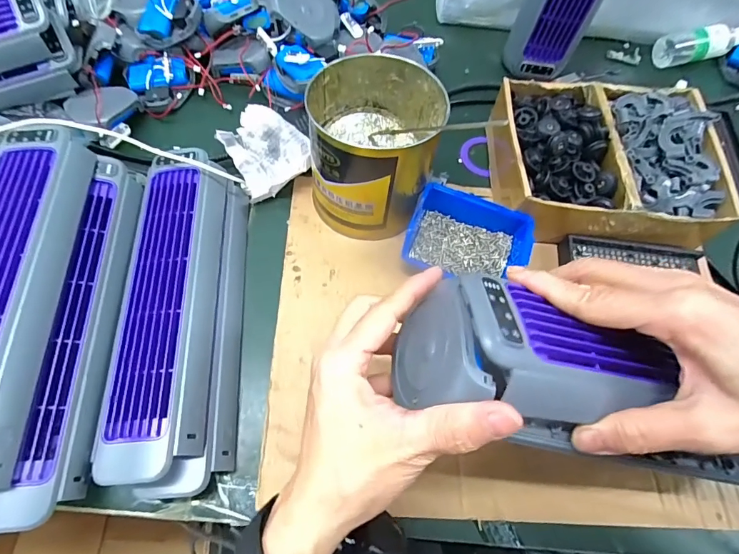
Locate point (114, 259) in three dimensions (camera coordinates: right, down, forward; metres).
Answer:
(-0.221, -0.015, 0.354)

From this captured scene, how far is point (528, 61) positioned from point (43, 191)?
555mm

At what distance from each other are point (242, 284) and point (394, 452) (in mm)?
253

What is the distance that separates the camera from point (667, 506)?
0.35 meters

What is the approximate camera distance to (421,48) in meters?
0.54

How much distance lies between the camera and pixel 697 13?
1.997ft

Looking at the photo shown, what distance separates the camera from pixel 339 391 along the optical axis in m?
0.21

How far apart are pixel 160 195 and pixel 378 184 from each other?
0.21 meters

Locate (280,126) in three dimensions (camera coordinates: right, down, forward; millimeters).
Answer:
(-93, -155, 430)

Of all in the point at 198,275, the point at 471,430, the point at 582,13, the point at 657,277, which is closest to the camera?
the point at 471,430

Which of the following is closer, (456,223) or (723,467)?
(723,467)

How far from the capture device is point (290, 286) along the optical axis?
0.41 metres

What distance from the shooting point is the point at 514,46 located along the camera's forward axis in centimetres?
54.4

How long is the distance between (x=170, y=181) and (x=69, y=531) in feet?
2.80

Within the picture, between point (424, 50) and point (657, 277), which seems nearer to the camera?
point (657, 277)

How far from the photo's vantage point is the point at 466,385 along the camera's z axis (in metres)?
0.20

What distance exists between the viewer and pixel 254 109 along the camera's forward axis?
0.42 meters

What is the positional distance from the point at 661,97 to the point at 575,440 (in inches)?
16.18

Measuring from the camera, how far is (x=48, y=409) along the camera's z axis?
0.953ft

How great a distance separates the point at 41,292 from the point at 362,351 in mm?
261

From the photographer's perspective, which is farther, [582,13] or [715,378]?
[582,13]

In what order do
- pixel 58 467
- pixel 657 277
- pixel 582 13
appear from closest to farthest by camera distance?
pixel 657 277 → pixel 58 467 → pixel 582 13

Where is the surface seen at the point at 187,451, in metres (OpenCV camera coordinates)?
(-0.131, 0.125, 0.296)
